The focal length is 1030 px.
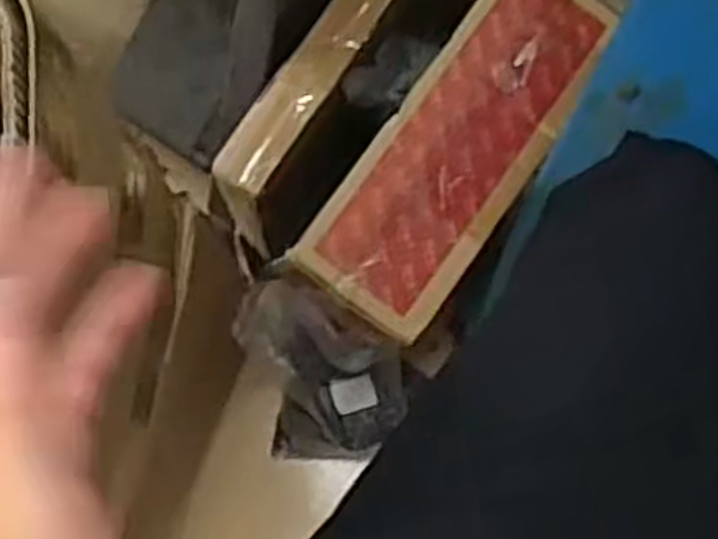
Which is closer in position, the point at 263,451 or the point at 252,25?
the point at 252,25

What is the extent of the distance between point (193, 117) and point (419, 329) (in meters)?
0.371

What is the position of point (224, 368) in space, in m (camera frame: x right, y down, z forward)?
(-0.134, 0.099, 1.047)

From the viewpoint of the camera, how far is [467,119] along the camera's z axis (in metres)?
0.808

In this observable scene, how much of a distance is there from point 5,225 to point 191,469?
2.457 feet

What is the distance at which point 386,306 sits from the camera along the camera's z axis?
79.0 centimetres

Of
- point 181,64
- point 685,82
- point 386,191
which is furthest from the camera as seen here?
point 181,64

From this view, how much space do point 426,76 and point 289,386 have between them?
0.352 metres

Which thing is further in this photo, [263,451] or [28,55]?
[263,451]

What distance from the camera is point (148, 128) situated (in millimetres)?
1041

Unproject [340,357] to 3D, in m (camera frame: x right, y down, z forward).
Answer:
(-0.016, 0.077, 0.918)

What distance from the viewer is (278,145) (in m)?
0.784

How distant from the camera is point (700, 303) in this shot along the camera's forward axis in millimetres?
540

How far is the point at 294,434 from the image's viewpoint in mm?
1029

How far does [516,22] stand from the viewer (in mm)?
818

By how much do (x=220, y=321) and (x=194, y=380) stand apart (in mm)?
65

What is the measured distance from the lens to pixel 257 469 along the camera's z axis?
3.410ft

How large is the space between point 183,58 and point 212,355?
0.298 metres

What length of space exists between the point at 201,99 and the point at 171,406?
12.00 inches

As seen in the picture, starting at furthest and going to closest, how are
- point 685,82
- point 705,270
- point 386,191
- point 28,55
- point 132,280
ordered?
1. point 386,191
2. point 685,82
3. point 705,270
4. point 28,55
5. point 132,280

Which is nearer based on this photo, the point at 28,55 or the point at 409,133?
the point at 28,55

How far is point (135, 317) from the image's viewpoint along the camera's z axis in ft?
1.144

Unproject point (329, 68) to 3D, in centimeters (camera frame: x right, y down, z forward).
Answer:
(-2.3, -16.0, 82.1)
